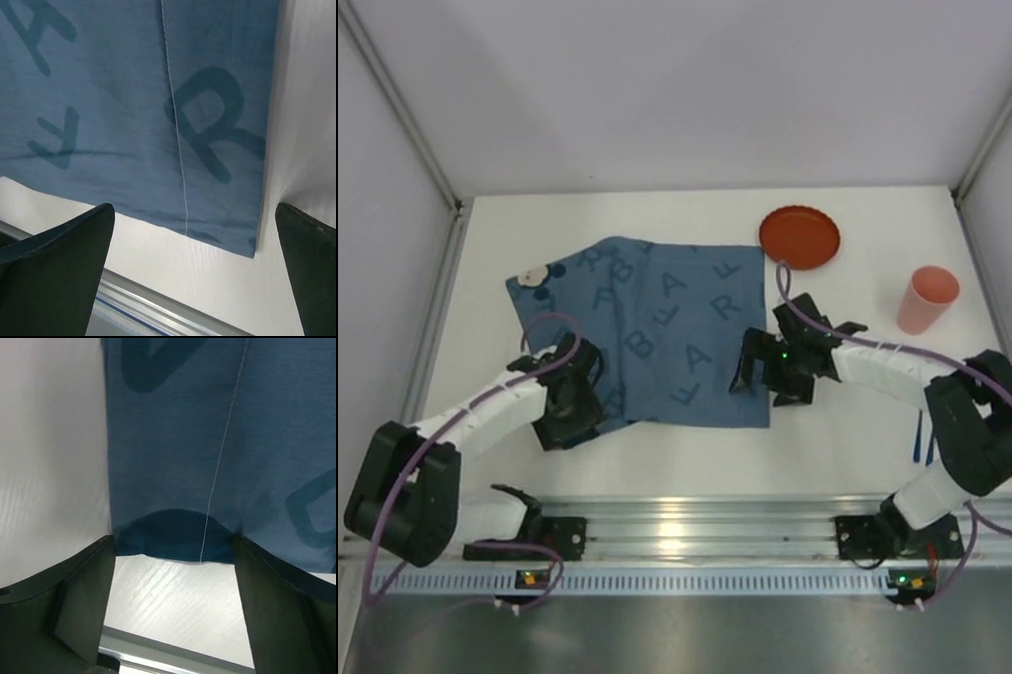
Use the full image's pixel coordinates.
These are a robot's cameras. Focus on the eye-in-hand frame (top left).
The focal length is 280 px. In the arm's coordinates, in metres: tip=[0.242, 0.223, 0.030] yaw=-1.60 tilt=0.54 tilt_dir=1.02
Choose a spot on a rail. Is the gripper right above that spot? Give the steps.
Rail: at (152, 307)
Spot straight below the gripper: (209, 188)
Error right in the picture ~ -0.071 m
Error up in the picture ~ -0.213 m
Picture right, in the arm's axes = (cos(yaw), sin(yaw)) = (cos(-1.60), sin(-1.60)) = (-0.029, -1.000)
Picture up, in the arm's axes = (-sin(yaw), cos(yaw)) = (1.000, -0.029)
Move = error right * picture right + error up * picture up = -0.071 * (-0.029, -1.000) + (-0.213) * (1.000, -0.029) = (-0.211, 0.077) m
New position = tip + move = (0.242, 0.223) + (-0.211, 0.077) = (0.031, 0.300) m
Length of the move = sqrt((-0.211)**2 + 0.077**2) = 0.225 m
Lined up (within 0.02 m)? 0.225 >= 0.02, so no
